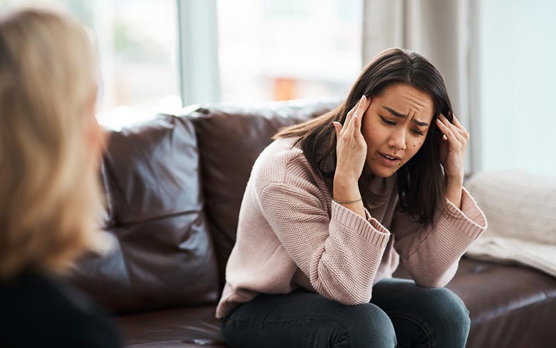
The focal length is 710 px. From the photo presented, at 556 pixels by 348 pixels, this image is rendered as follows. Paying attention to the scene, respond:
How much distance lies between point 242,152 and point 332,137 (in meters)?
0.56

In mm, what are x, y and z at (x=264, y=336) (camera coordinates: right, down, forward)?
(-32, 388, 1705)

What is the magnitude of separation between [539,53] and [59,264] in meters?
2.78

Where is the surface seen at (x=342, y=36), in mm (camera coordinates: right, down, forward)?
(344, -734, 3812)

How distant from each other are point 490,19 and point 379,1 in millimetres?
570

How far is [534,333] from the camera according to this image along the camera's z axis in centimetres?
219

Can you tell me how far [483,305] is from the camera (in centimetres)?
205

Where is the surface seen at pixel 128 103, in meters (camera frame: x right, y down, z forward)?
(-0.69, -0.33, 3.31)

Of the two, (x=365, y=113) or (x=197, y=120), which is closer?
(x=365, y=113)

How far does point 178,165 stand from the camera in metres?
2.17

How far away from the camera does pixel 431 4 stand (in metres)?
3.08

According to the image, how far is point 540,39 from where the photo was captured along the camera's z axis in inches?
124

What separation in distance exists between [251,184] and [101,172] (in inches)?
20.4

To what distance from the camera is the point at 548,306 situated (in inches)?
86.7

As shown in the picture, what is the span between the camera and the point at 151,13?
3041mm

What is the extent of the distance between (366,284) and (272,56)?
2536 millimetres

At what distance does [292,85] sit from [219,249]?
2213mm

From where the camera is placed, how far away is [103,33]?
297 centimetres

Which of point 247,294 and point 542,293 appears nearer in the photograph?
point 247,294

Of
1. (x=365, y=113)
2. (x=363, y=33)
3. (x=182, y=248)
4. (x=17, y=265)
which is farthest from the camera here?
(x=363, y=33)

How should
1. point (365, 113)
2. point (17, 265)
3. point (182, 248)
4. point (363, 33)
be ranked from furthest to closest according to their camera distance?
1. point (363, 33)
2. point (182, 248)
3. point (365, 113)
4. point (17, 265)

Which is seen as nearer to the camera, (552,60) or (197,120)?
(197,120)

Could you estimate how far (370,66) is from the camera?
1741 mm
